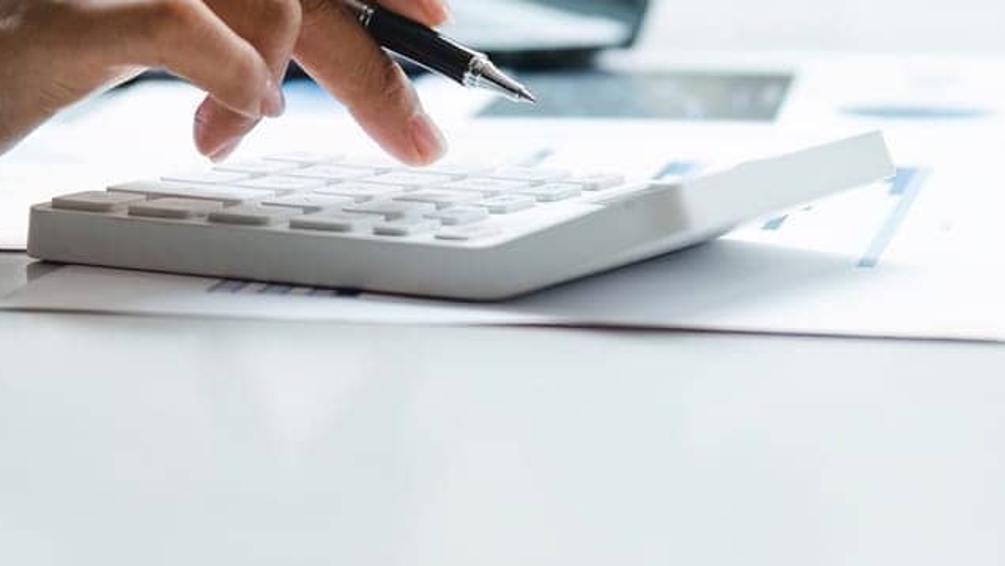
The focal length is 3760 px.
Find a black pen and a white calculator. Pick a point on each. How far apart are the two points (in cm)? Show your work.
Black pen: at (363, 8), depth ≈ 84.6 cm
White calculator: at (437, 215), depth ≈ 80.7 cm
Gap across the image ≈ 4.6 cm
Depth gap = 84.6 − 80.7 = 3.9 cm
Distance = √(gap across the image² + depth gap²) = √(4.6² + 3.9²) = 6.0 cm
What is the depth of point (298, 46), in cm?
83.2
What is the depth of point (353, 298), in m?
0.789
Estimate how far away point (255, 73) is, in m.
0.810
